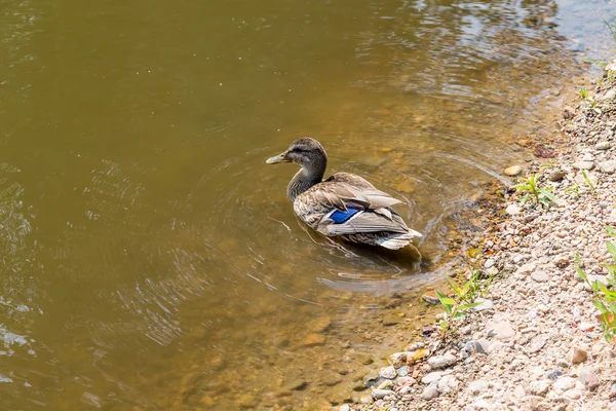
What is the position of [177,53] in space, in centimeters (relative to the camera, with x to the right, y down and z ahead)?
(-205, -237, 976)

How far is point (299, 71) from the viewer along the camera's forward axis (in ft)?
30.7

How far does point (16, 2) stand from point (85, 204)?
667 cm

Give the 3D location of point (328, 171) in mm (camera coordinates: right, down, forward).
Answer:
(240, -413, 7496)

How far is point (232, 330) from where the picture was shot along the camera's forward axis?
5262 millimetres

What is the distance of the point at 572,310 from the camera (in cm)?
426

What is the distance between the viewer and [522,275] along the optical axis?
499 centimetres

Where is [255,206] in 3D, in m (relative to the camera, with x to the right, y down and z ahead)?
(-0.58, 0.01, 6.84)

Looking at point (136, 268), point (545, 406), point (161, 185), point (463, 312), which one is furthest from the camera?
point (161, 185)

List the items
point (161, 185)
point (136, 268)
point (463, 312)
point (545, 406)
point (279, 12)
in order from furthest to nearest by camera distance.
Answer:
point (279, 12) → point (161, 185) → point (136, 268) → point (463, 312) → point (545, 406)

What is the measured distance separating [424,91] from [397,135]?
1330mm

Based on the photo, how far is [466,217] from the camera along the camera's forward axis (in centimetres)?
641

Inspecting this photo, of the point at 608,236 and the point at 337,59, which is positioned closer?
the point at 608,236

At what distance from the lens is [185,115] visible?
8.27 metres

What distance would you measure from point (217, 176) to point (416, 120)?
2.77m

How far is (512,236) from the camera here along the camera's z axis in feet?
19.1

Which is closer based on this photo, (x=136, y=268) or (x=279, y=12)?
(x=136, y=268)

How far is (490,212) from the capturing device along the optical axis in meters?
6.43

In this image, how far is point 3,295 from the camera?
555 cm

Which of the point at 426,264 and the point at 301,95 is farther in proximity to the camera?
the point at 301,95

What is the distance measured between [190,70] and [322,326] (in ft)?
17.8

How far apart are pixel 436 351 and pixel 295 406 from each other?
44.1 inches

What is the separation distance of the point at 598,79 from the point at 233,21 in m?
5.93
